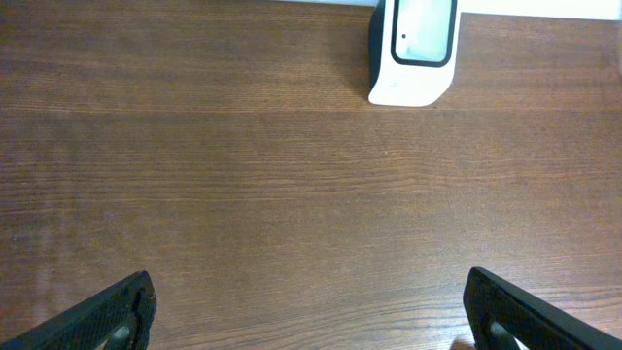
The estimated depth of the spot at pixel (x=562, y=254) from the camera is 0.421m.
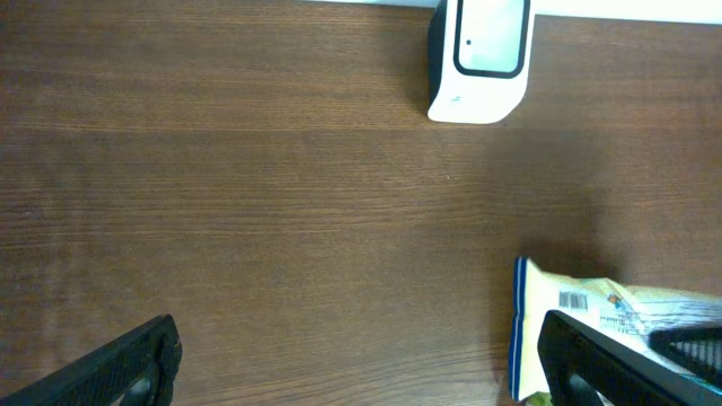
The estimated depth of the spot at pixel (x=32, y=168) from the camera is 0.332m.
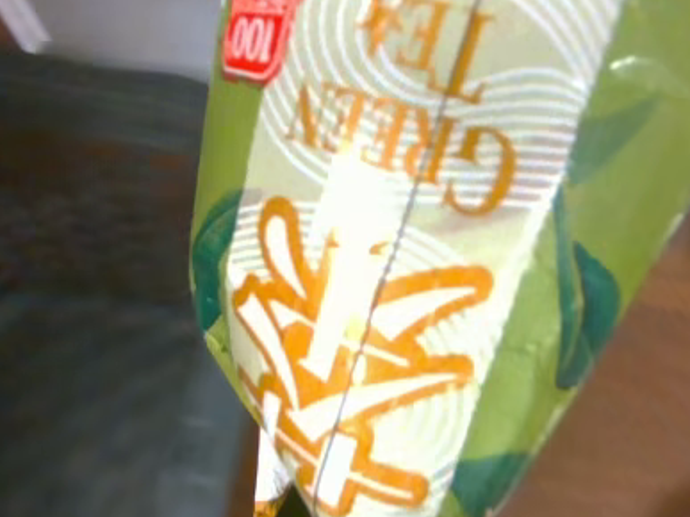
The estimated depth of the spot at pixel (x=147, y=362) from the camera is 0.469m.
